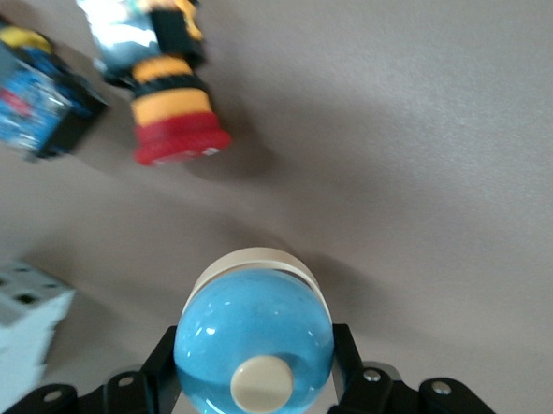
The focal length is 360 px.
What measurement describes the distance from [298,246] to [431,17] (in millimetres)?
109

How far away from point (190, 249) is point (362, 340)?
0.311 ft

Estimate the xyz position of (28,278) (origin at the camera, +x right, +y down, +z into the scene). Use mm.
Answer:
(-128, 37, 186)

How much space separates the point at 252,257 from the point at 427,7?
4.66 inches

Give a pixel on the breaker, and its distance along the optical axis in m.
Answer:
(13, 322), 0.159 m

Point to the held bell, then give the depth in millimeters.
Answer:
[254,348], 115 millimeters

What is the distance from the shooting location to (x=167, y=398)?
0.127m

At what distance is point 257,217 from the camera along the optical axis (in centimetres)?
16.9

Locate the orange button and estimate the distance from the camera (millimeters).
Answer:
[163,86], 133 millimeters

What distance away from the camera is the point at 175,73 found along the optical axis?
0.135 metres

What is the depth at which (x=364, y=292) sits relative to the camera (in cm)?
16.8

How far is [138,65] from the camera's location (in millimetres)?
134

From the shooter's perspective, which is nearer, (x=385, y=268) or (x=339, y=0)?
(x=339, y=0)

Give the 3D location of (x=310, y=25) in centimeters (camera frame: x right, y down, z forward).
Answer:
(1.4, -7.4, 14.6)

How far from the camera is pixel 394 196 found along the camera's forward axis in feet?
0.514

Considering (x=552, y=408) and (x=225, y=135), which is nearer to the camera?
(x=225, y=135)

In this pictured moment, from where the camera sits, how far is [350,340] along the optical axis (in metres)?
0.138

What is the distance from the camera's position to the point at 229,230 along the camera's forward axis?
0.565 feet

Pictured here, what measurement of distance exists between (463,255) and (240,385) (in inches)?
4.33

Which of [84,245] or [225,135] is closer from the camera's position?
[225,135]
